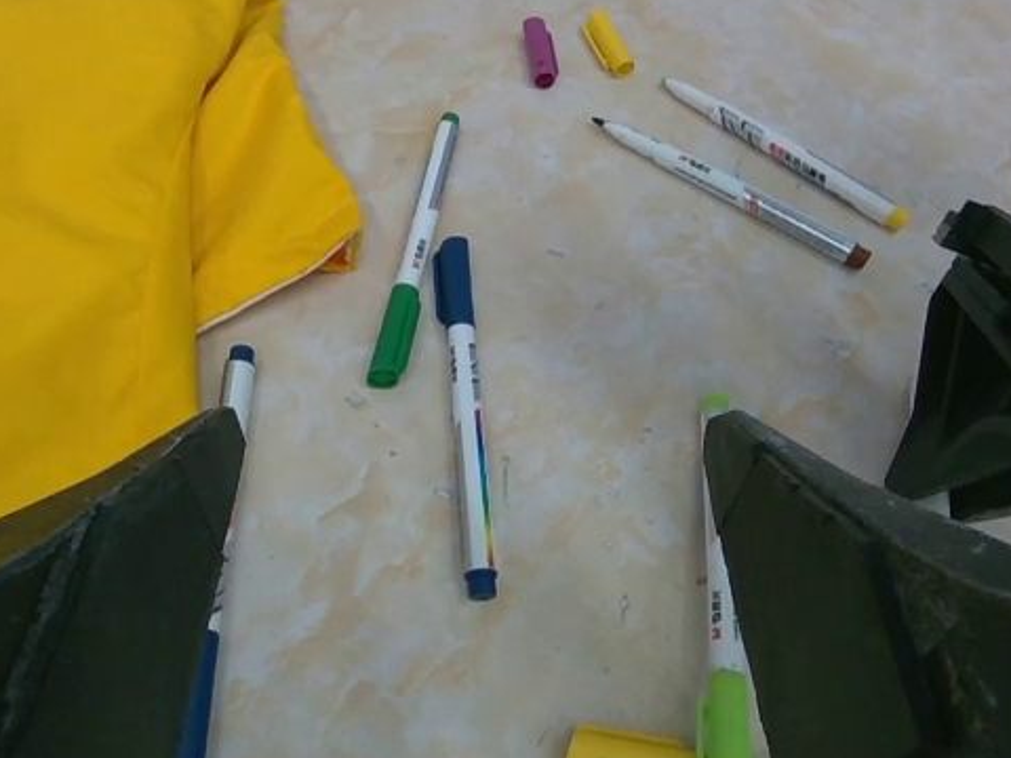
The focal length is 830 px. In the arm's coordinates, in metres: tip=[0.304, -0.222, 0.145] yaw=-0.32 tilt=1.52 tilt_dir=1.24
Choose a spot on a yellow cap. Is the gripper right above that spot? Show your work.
Yellow cap: at (601, 36)
Spot straight below the gripper: (454, 645)
Gap right in the picture: about 0.068 m
Gap up in the picture: about 0.291 m
Picture right, in the arm's axes = (cos(yaw), sin(yaw)) = (cos(-0.32), sin(-0.32)) = (0.949, -0.315)
Picture up, in the arm's axes = (-sin(yaw), cos(yaw)) = (0.315, 0.949)
Move = gap right * picture right + gap up * picture up = 0.068 * (0.949, -0.315) + 0.291 * (0.315, 0.949) = (0.156, 0.255) m
Target = tip + move = (0.304, -0.222) + (0.156, 0.255) = (0.460, 0.033) m
Distance to move = sqrt(0.156^2 + 0.255^2) = 0.299 m
Lined up (within 0.02 m)? 0.299 >= 0.02, so no
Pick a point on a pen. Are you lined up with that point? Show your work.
Pen: at (765, 209)
Spot straight below the gripper: (454, 645)
Gap right in the picture: about 0.131 m
Gap up in the picture: about 0.181 m
Picture right, in the arm's axes = (cos(yaw), sin(yaw)) = (cos(-0.32), sin(-0.32)) = (0.949, -0.315)
Picture up, in the arm's axes = (-sin(yaw), cos(yaw)) = (0.315, 0.949)
Move = gap right * picture right + gap up * picture up = 0.131 * (0.949, -0.315) + 0.181 * (0.315, 0.949) = (0.181, 0.131) m
Target = tip + move = (0.304, -0.222) + (0.181, 0.131) = (0.485, -0.091) m
Distance to move = sqrt(0.181^2 + 0.131^2) = 0.223 m
Lined up (within 0.02 m)? 0.223 >= 0.02, so no
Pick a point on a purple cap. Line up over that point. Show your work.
Purple cap: at (540, 51)
Spot straight below the gripper: (454, 645)
Gap right in the picture: about 0.037 m
Gap up in the picture: about 0.274 m
Picture right, in the arm's axes = (cos(yaw), sin(yaw)) = (cos(-0.32), sin(-0.32)) = (0.949, -0.315)
Picture up, in the arm's axes = (-sin(yaw), cos(yaw)) = (0.315, 0.949)
Move = gap right * picture right + gap up * picture up = 0.037 * (0.949, -0.315) + 0.274 * (0.315, 0.949) = (0.121, 0.248) m
Target = tip + move = (0.304, -0.222) + (0.121, 0.248) = (0.425, 0.026) m
Distance to move = sqrt(0.121^2 + 0.248^2) = 0.276 m
Lined up to begin with (within 0.02 m)? 0.276 >= 0.02, so no
